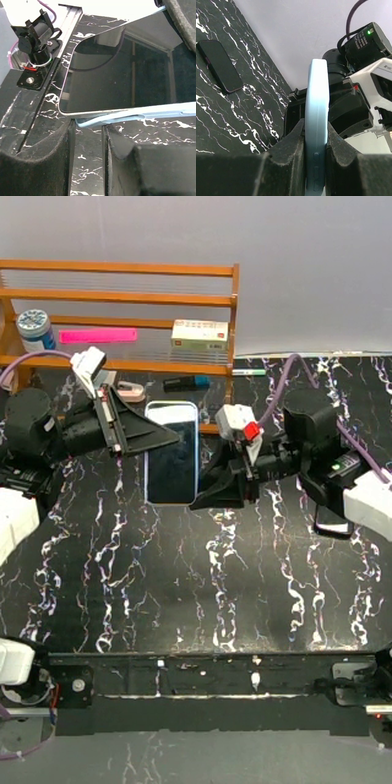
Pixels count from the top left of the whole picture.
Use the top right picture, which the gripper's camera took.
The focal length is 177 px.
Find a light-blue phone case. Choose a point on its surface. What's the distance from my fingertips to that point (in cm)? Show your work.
Where the fingertips would meet: pixel (315, 120), depth ≈ 14.9 cm
Light-blue phone case: pixel (317, 94), depth ≈ 9.9 cm
Ahead = object depth - fingertip depth = 9.9 - 14.9 = -5.0 cm
Right of the fingertips ≈ 0.2 cm
Down from the fingertips ≈ -2.1 cm
Total distance = sqrt(ahead^2 + right^2 + down^2) = sqrt((-5.0)^2 + 0.2^2 + (-2.1)^2) = 5.4 cm
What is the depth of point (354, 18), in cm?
66.2
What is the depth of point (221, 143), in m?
0.413
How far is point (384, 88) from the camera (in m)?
0.207
